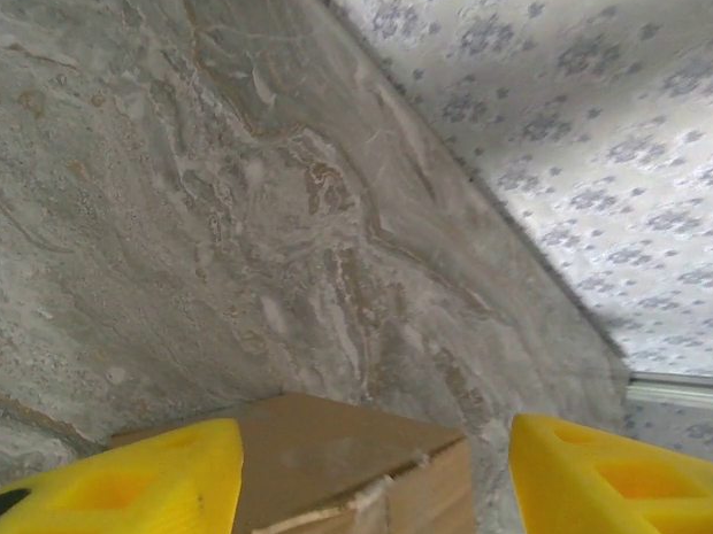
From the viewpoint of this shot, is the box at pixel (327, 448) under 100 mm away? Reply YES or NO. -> NO
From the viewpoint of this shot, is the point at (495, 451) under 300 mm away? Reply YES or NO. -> NO
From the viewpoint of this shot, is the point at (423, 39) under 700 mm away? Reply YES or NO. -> YES
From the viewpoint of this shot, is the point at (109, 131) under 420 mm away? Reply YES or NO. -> YES
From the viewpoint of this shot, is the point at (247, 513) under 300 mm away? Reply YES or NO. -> YES
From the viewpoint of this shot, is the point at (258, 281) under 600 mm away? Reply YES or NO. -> YES
